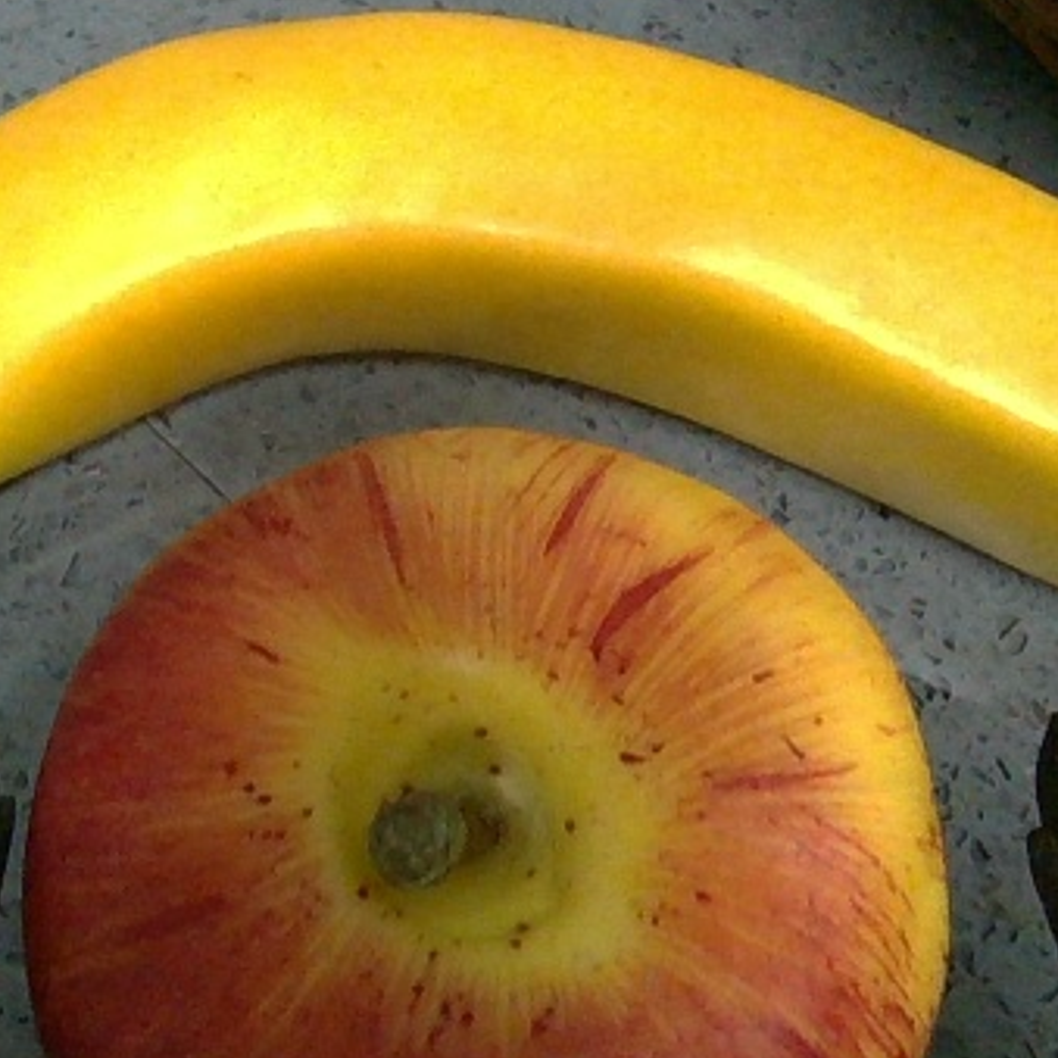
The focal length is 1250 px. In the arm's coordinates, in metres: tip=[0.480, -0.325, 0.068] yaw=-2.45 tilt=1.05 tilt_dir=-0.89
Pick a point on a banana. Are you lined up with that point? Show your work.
Banana: at (685, 235)
Spot straight below the gripper: (492, 733)
Gap right in the image ≈ 0.024 m
Gap up in the image ≈ 0.059 m
Image right, in the arm's axes = (cos(yaw), sin(yaw)) = (cos(-2.45), sin(-2.45)) = (-0.770, -0.638)
Image up, in the arm's axes = (-sin(yaw), cos(yaw)) = (0.638, -0.770)
Move = gap right · image right + gap up · image up = 0.024 · (-0.770, -0.638) + 0.059 · (0.638, -0.770) = (0.019, -0.061) m
Goal = tip + move = (0.480, -0.325) + (0.019, -0.061) = (0.499, -0.386) m
Distance to move = √(0.019² + (-0.061)²) = 0.064 m
Lined up (within 0.02 m)? 0.064 ≥ 0.02, so no
